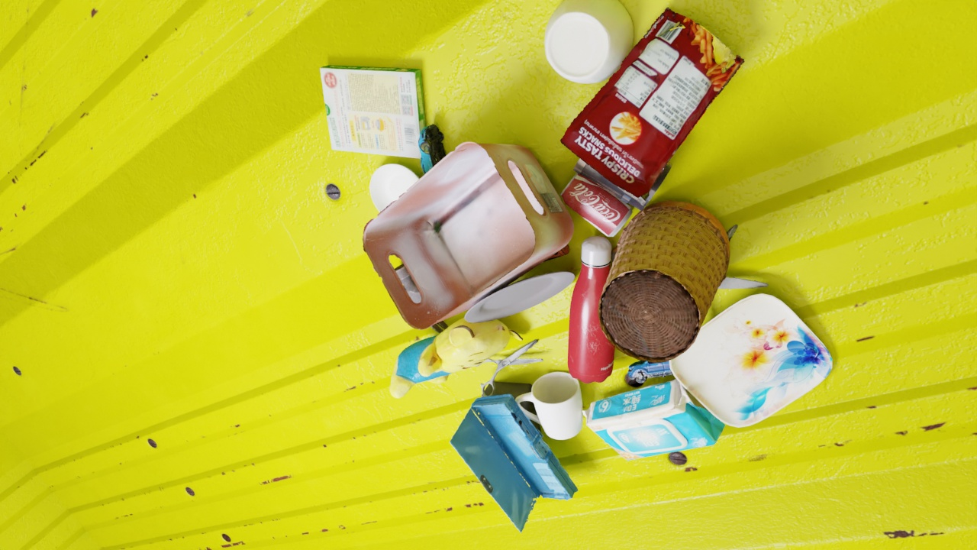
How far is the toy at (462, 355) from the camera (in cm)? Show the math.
Edges: (389, 390), (517, 334)
Actual size ≈ 23.6 cm
Size in pixels = √((517 − 389)² + (390 − 334)²) = 140 px
Focal length ≈ 700 px
Distance = focal length × actual size ÷ size in pixels = 700 × 23.6 ÷ 140 = 118.0 cm
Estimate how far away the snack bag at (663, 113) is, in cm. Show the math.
Edges: (705, 28), (598, 172)
Actual size ≈ 22.0 cm
Size in pixels = √((705 − 598)² + (172 − 28)²) = 179 px
Distance = focal length × actual size ÷ size in pixels = 700 × 22.0 ÷ 179 = 86.0 cm
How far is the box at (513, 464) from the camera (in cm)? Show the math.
Edges: (481, 396), (558, 499)
Actual size ≈ 21.8 cm
Size in pixels = √((558 − 481)² + (499 − 396)²) = 129 px
Distance = focal length × actual size ÷ size in pixels = 700 × 21.8 ÷ 129 = 118.3 cm
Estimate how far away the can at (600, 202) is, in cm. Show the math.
Edges: (566, 185), (623, 225)
Actual size ≈ 10.0 cm
Size in pixels = √((623 − 566)² + (225 − 185)²) = 70 px
Distance = focal length × actual size ÷ size in pixels = 700 × 10.0 ÷ 70 = 100.0 cm
